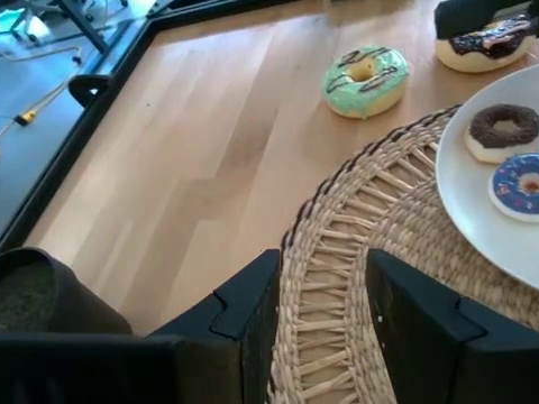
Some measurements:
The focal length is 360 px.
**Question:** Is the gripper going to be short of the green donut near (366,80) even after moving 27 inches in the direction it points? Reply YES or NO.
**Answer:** NO

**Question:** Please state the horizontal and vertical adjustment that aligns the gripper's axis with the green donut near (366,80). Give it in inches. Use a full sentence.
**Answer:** The end effector points straight at the green donut near (366,80) after shifting 2.9 inches to the right and 1.9 inches up.

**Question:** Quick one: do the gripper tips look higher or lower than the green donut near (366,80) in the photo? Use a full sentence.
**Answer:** The gripper tips are lower in the photo.

